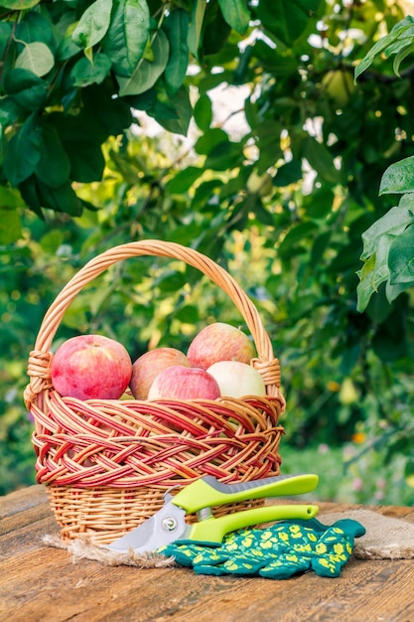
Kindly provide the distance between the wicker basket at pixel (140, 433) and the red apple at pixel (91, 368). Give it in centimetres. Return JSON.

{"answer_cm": 9.3}

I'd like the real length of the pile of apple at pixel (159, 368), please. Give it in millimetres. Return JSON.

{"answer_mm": 196}

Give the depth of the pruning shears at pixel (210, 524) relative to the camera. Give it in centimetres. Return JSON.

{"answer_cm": 118.2}

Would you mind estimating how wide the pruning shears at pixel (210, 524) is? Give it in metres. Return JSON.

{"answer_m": 0.063}

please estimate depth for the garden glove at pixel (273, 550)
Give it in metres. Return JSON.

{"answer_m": 1.156}

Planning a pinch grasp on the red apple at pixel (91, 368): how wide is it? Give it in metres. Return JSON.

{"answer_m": 0.078}

